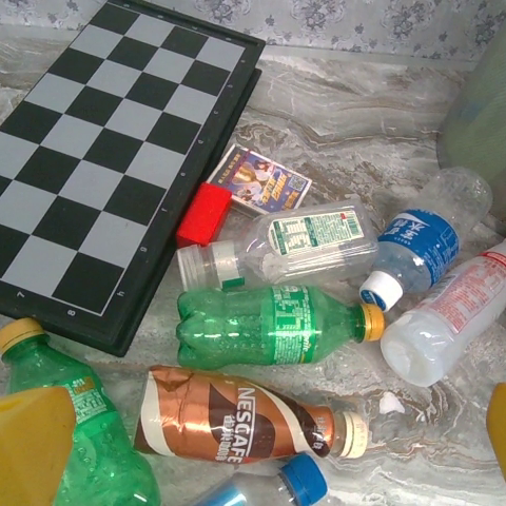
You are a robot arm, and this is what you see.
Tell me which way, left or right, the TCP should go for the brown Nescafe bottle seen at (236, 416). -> The answer is left.
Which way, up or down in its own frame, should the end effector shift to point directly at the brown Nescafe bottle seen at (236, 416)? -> In the gripper's own frame, pointing straight at the brown Nescafe bottle seen at (236, 416) requires the gripper to move down.
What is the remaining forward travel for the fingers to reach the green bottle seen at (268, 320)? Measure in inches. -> The green bottle seen at (268, 320) is 7.0 in ahead.
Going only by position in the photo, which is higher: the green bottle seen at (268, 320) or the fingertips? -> In the photo, the green bottle seen at (268, 320) appears higher than the fingertips.
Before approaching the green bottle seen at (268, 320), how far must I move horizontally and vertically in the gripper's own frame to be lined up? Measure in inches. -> To line the gripper up with the green bottle seen at (268, 320) in its own frame, it should move 0.3 in left and 3.9 in down.
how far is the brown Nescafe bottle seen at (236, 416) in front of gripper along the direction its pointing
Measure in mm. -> About 128 mm.
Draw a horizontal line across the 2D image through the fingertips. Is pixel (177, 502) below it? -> Yes.
